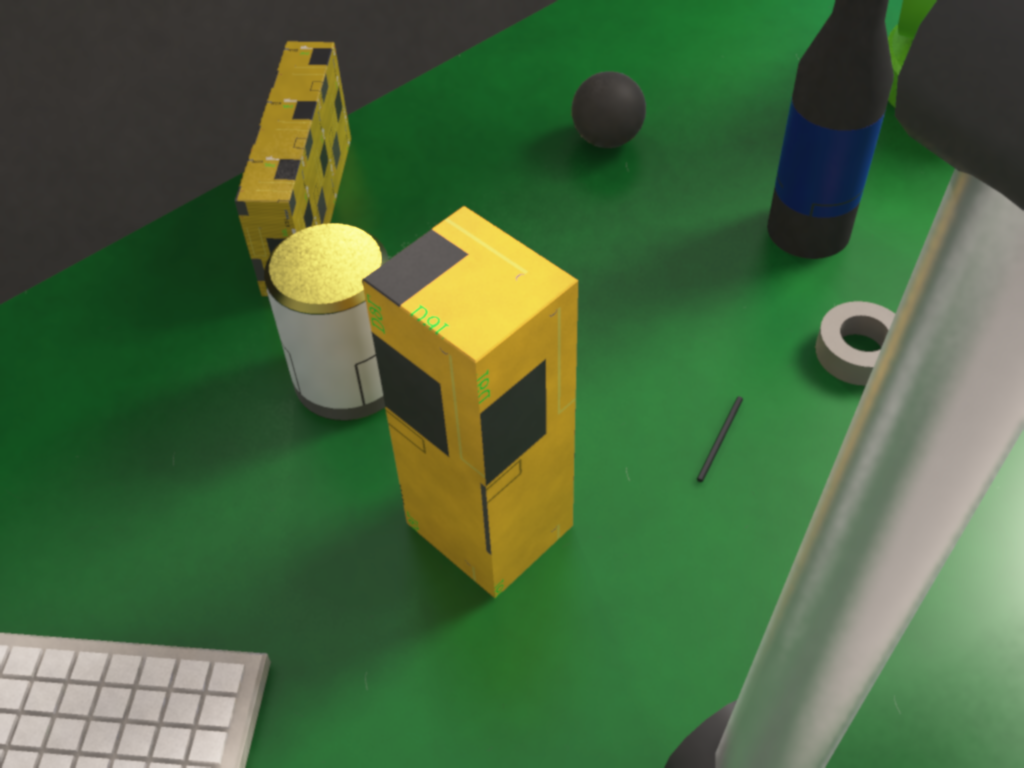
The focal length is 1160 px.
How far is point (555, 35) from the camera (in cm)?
100.7
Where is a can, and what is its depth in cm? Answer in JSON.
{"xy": [327, 318], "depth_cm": 67.0}
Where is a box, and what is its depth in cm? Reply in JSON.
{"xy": [479, 393], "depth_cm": 52.0}
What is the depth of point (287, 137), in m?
0.789
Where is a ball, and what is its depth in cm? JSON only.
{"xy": [608, 109], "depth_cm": 86.8}
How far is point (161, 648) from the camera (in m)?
0.639
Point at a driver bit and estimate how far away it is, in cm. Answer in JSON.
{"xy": [719, 440], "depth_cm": 72.8}
